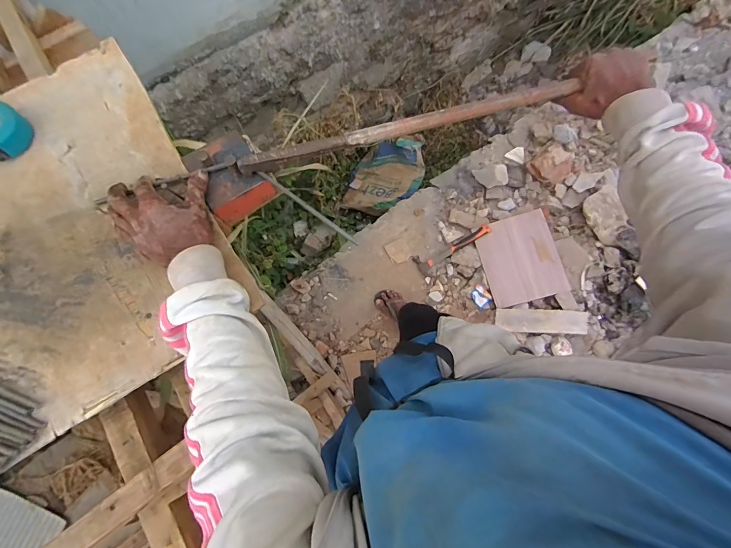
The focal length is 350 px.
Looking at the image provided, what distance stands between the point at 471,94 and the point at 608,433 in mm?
2396

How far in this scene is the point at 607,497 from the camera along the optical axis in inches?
6.65

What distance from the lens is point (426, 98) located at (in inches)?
78.75

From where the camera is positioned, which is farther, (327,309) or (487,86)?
(487,86)

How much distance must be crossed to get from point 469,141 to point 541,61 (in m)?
0.67

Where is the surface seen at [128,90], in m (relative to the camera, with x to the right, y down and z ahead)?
(-0.358, -0.277, 0.535)

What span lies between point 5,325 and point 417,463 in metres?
0.53

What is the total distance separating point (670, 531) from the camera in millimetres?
149

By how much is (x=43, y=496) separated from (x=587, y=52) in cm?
334.5

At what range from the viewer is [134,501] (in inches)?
15.79

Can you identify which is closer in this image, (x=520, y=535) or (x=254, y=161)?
(x=520, y=535)

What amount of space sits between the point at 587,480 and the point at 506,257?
1.35 meters

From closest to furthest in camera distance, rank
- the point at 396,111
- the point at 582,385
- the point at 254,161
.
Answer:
the point at 582,385
the point at 254,161
the point at 396,111

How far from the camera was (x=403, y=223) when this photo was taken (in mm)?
1567

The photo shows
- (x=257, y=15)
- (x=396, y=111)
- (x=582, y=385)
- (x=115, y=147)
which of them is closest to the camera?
(x=582, y=385)

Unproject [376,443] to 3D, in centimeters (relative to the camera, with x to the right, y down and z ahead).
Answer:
(0.9, 14.4, 30.1)

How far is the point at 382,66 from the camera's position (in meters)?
1.69

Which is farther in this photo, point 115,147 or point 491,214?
point 491,214

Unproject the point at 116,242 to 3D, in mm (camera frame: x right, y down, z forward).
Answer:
(-336, -42, 477)

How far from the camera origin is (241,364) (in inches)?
13.95

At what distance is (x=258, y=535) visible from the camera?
245 mm

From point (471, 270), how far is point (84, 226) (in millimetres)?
1287

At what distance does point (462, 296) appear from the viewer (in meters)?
1.47
